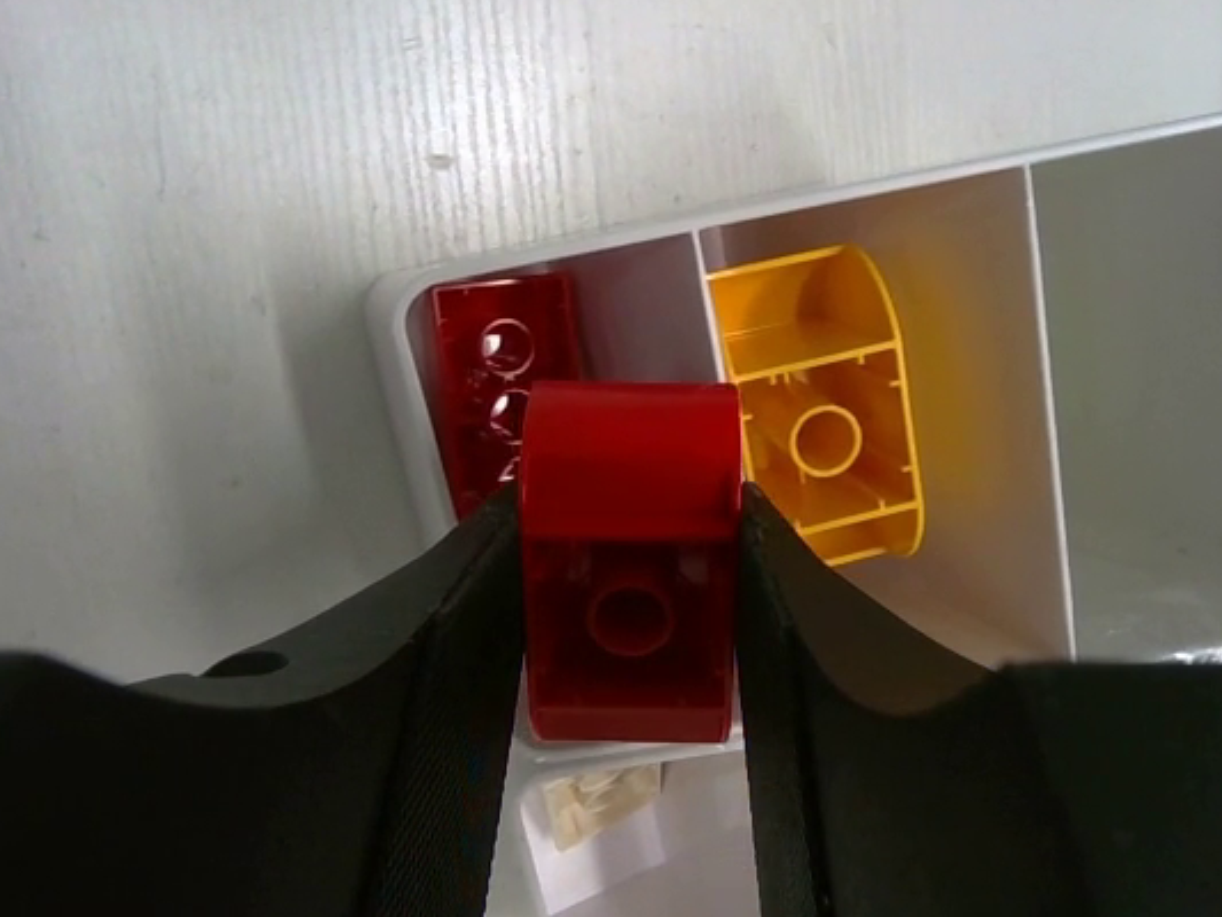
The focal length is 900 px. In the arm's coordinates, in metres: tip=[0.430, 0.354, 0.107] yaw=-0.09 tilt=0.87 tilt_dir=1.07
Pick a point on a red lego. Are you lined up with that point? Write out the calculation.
Red lego: at (629, 528)
Going straight down, the gripper lands at: (632, 503)
Offset right in the image: about -0.010 m
Offset up in the image: about 0.001 m
Image right, in the arm's axes = (cos(yaw), sin(yaw)) = (cos(-0.09), sin(-0.09)) = (0.996, -0.090)
Image up, in the arm's axes = (-sin(yaw), cos(yaw)) = (0.090, 0.996)
Move = offset right * image right + offset up * image up = -0.010 * (0.996, -0.090) + 0.001 * (0.090, 0.996) = (-0.010, 0.002) m
Target = tip + move = (0.430, 0.354) + (-0.010, 0.002) = (0.420, 0.356) m
Length of the move = sqrt((-0.010)^2 + 0.002^2) = 0.010 m
Lined up (within 0.02 m)? 0.010 < 0.02, so yes
